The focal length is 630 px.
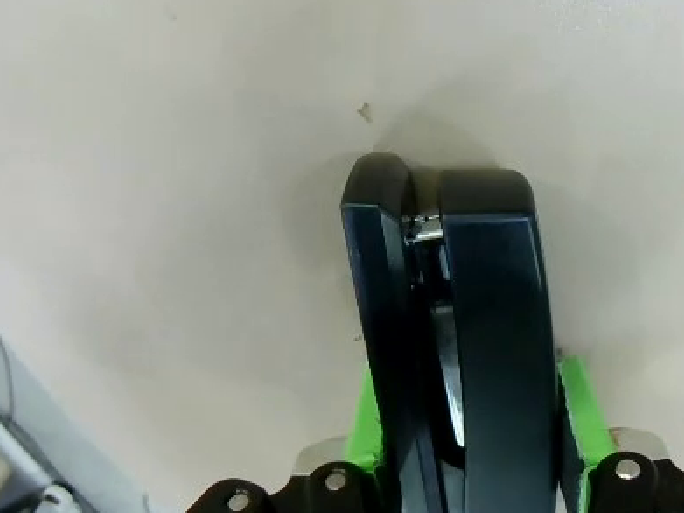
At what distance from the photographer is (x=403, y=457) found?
0.129 m

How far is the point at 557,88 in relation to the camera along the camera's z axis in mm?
124

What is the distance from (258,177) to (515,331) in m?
0.065

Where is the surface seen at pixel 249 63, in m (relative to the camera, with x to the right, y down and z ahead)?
(-0.020, -0.040, 0.130)

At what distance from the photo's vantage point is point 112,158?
0.144 metres

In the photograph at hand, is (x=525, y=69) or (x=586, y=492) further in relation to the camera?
(x=525, y=69)

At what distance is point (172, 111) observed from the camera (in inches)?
5.39

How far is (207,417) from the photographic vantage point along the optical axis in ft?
0.563

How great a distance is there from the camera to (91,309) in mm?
162

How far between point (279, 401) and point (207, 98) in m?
0.080

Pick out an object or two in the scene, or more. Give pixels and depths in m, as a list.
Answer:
- black stapler [464, 307]: 0.116 m

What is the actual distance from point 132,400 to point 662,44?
0.164 metres

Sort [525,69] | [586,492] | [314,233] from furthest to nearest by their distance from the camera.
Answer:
[314,233] → [525,69] → [586,492]

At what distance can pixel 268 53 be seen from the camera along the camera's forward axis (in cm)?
12.9

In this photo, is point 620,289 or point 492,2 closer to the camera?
point 492,2

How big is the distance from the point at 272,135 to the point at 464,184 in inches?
1.75

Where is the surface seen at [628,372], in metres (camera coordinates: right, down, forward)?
(0.072, 0.031, 0.149)

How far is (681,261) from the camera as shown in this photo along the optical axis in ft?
0.444
